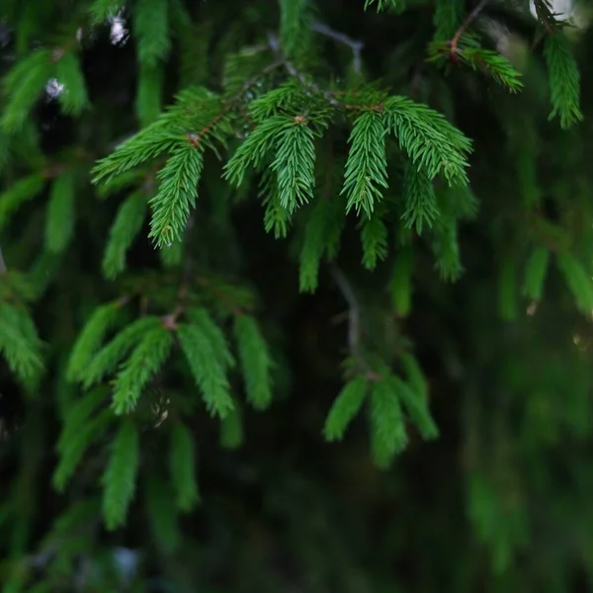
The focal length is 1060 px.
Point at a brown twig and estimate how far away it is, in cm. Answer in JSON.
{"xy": [353, 322], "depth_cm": 71.4}
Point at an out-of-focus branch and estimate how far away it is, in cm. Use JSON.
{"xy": [344, 41], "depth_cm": 67.7}
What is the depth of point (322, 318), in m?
0.877
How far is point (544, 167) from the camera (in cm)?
75.0
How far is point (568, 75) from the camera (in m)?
0.578
